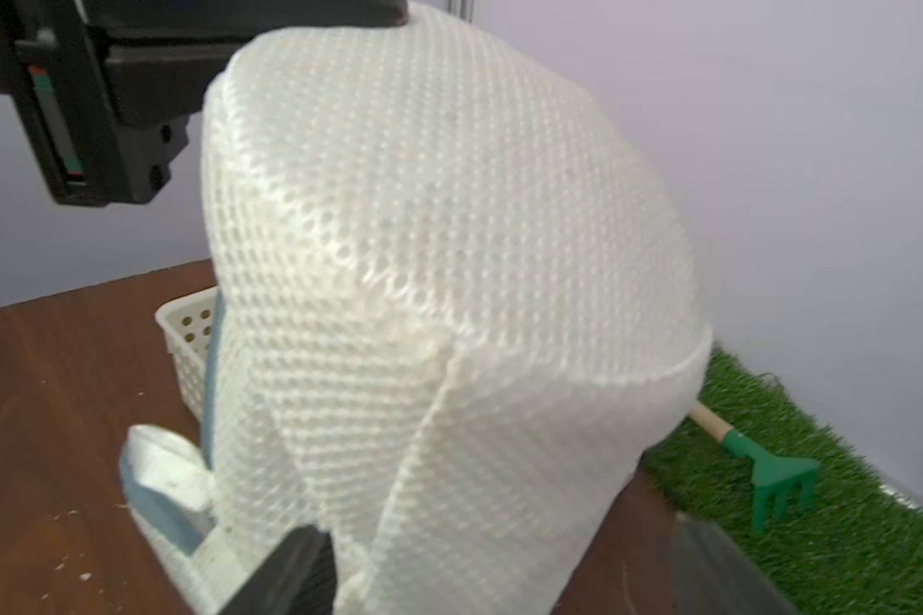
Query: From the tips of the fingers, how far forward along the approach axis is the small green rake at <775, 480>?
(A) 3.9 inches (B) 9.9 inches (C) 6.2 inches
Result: B
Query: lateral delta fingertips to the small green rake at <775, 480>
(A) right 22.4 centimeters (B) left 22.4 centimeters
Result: A
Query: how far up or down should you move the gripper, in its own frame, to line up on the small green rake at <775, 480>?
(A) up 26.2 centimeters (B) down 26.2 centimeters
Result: B
